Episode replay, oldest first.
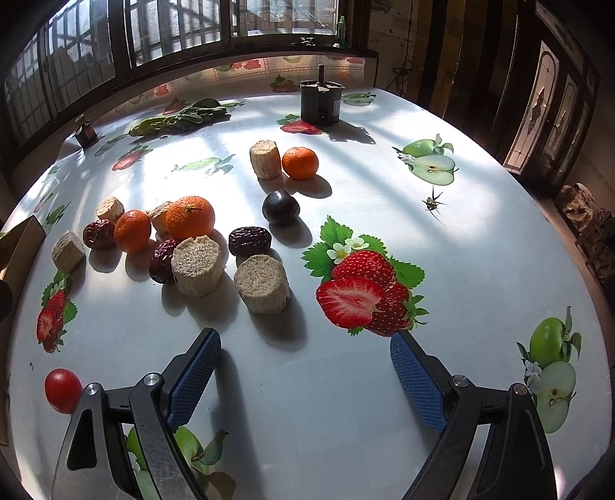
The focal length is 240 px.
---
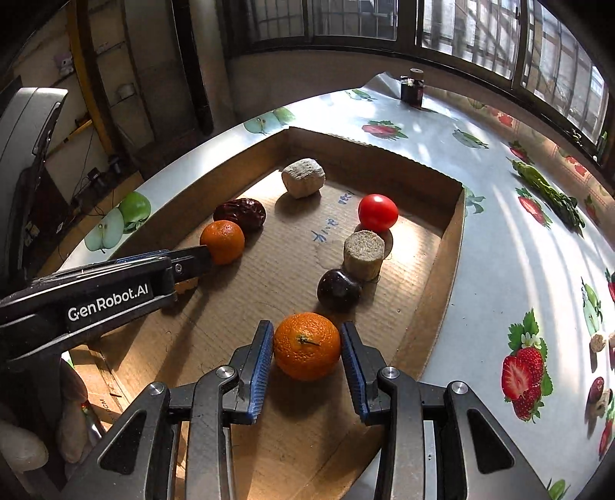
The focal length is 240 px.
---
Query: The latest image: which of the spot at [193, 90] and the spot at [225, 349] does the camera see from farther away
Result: The spot at [193, 90].
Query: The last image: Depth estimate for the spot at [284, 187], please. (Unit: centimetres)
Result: Roughly 22.5 cm.
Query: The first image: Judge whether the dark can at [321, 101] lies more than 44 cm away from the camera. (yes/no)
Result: No.
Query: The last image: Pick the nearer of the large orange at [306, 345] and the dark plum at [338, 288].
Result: The large orange.
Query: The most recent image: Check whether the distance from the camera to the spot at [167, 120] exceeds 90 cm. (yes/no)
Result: Yes.
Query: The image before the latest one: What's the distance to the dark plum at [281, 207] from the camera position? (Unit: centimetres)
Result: Roughly 15.5 cm.
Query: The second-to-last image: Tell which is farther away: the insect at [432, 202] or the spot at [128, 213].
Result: The insect at [432, 202].
